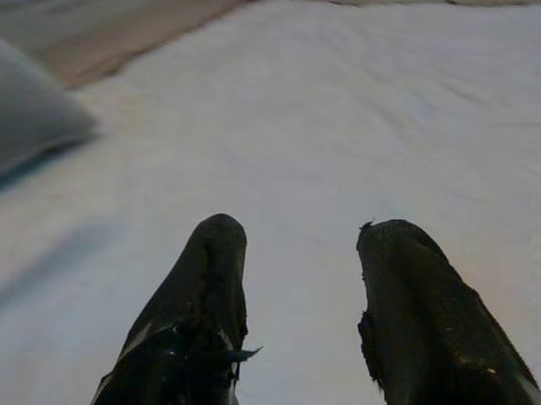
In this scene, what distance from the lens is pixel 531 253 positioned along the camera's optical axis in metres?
0.31

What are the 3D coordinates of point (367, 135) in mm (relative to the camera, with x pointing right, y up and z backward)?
(108, 74, -459)

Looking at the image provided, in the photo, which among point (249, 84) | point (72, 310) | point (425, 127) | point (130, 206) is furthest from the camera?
point (249, 84)

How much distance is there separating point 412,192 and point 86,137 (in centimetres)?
34.9

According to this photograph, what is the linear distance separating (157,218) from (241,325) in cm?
29.7

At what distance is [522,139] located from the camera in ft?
1.42

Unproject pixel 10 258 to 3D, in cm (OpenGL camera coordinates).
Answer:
(-20.7, -4.5, -32.7)

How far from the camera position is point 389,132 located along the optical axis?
463 millimetres

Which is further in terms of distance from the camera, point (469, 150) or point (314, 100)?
point (314, 100)

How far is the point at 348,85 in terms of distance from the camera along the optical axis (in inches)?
22.41

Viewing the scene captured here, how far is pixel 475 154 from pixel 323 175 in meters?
0.16

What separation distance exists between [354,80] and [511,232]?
1.083 ft

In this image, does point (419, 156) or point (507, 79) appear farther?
point (507, 79)

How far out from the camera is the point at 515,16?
0.80 meters

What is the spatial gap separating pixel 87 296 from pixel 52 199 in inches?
5.39

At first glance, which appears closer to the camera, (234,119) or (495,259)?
(495,259)

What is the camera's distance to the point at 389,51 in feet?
2.22

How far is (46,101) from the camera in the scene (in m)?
0.41

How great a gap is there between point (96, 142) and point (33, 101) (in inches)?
3.35

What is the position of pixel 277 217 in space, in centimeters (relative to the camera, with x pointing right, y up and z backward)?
(0.6, -1.3, -35.6)

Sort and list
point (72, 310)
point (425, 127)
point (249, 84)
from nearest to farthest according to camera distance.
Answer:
point (72, 310) → point (425, 127) → point (249, 84)

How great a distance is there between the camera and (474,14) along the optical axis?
2.676 ft

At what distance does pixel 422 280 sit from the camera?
0.07 metres
